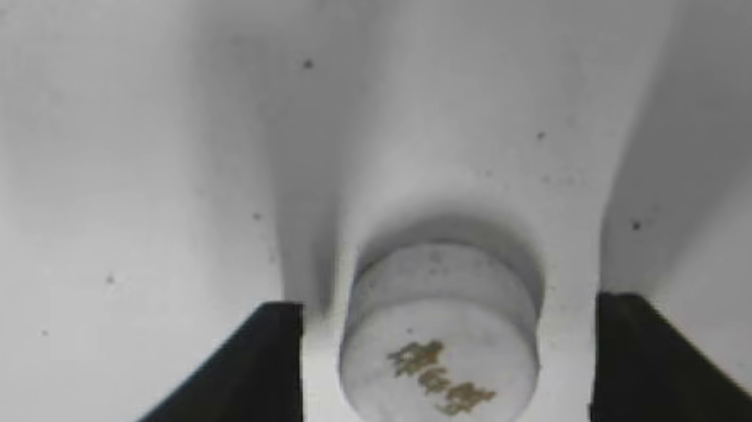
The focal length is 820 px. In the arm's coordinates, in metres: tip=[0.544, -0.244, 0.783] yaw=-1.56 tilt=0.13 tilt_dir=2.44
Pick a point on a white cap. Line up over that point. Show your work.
White cap: pixel (439, 343)
Where the gripper would land: (449, 359)
Gap right in the picture ~ -0.002 m
Gap up in the picture ~ 0.005 m
Picture right, in the arm's axes = (cos(yaw), sin(yaw)) = (cos(-1.56), sin(-1.56)) = (0.011, -1.000)
Picture up, in the arm's axes = (-sin(yaw), cos(yaw)) = (1.000, 0.011)
Move = gap right * picture right + gap up * picture up = -0.002 * (0.011, -1.000) + 0.005 * (1.000, 0.011) = (0.005, 0.002) m
Goal = tip + move = (0.544, -0.244) + (0.005, 0.002) = (0.549, -0.242) m
Distance to move = sqrt(0.005**2 + 0.002**2) = 0.005 m
Lined up before moving (within 0.02 m)? 0.005 < 0.02, so yes
